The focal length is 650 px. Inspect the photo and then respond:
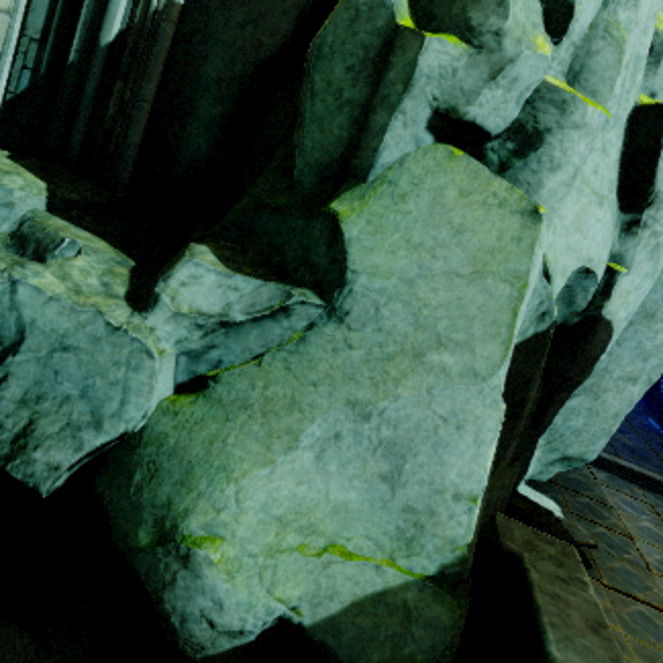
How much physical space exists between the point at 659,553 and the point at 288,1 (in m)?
9.41

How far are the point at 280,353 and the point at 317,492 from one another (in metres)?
1.22

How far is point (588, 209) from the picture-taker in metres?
7.48

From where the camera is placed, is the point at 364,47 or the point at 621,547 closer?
the point at 364,47

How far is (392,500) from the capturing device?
18.7ft

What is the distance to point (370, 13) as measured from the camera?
19.4 feet

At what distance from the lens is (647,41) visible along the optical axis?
763cm

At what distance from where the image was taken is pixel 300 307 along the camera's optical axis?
5.77 metres

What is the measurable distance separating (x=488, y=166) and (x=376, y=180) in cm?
106

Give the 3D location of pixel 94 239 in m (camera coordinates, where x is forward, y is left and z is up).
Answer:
(6.96, 2.63, 1.02)

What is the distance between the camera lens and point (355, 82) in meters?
6.09

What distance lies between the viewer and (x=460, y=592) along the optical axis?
572cm

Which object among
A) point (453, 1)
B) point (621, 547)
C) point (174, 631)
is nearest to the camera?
point (174, 631)

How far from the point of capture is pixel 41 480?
5964 mm

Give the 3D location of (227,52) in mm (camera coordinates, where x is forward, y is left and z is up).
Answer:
(8333, 1397, 3721)

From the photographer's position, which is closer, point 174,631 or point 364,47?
point 174,631

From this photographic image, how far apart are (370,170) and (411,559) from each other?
3387mm

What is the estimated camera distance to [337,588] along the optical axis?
551 cm

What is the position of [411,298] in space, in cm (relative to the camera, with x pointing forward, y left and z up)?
(571, -66, 30)

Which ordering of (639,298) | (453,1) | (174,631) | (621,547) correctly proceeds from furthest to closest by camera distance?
(621,547) > (639,298) > (453,1) > (174,631)

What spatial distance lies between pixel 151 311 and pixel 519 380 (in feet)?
12.4

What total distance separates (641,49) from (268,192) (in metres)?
4.62
